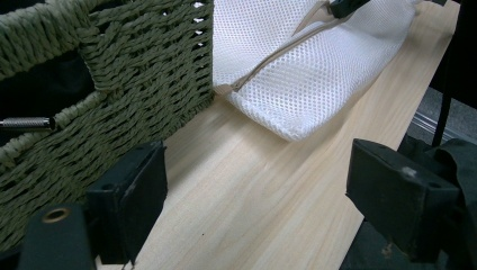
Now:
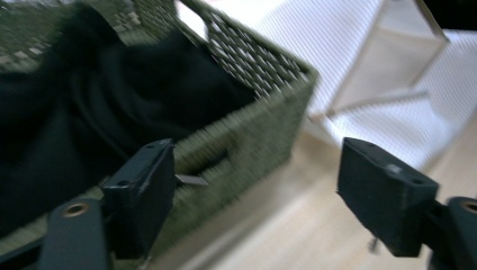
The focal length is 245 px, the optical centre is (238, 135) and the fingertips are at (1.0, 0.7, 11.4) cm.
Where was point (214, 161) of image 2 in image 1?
[73, 95]
